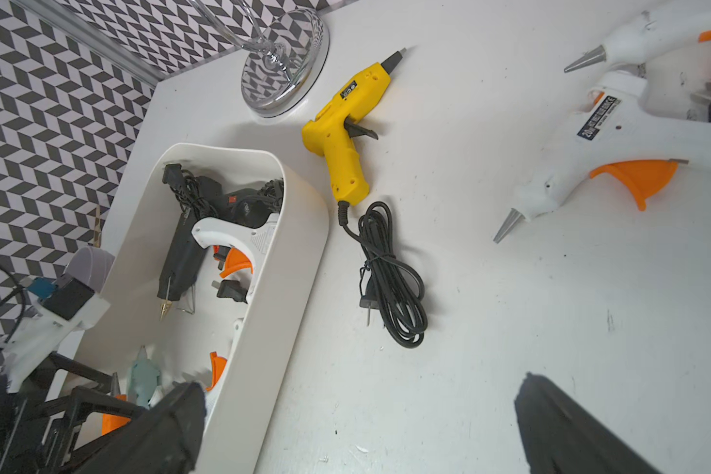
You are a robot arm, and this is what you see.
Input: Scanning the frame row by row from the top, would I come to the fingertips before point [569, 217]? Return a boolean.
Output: False.
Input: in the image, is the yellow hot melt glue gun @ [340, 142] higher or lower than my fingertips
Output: Higher.
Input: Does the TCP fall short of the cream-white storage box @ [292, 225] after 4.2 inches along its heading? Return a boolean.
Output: True
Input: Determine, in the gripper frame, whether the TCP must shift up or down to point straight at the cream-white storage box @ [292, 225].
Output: Down.
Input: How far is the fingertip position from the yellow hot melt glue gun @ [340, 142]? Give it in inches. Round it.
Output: 9 inches.
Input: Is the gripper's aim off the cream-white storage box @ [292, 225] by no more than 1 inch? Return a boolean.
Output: False
